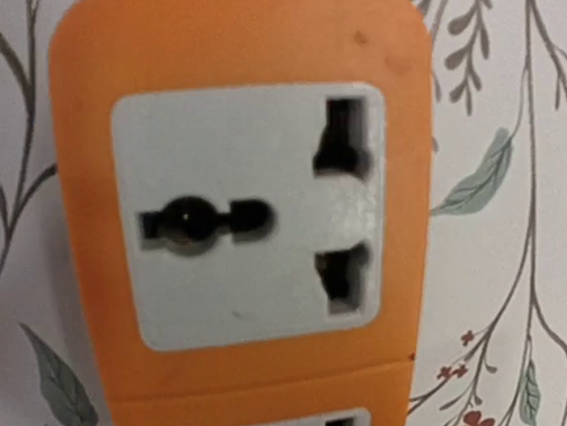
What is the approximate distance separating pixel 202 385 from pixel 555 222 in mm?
96

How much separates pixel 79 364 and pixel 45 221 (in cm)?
3.5

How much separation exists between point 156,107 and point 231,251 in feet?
0.07

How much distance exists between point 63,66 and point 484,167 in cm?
8.8

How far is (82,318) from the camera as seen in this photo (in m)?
0.09

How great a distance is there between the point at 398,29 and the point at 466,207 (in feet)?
0.18

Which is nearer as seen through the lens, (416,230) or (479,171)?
(416,230)

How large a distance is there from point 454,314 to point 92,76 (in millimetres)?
95

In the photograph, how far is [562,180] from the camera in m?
0.10

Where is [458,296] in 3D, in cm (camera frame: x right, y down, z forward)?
(4.3, 2.0, 10.3)

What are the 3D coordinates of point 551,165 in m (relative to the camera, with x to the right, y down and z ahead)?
(0.067, -0.013, 0.099)

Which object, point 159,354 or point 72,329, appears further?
point 72,329

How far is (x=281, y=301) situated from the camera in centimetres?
6.0

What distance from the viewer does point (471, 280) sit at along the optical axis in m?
0.10

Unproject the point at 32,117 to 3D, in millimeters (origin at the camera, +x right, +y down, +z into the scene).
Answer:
(-50, -20, 79)

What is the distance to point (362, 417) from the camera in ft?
0.23

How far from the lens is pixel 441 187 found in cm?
9.5

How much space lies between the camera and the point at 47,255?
0.282 feet

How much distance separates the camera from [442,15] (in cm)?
8.6

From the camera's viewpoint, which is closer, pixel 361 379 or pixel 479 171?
pixel 361 379

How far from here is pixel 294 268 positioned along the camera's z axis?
0.195 ft
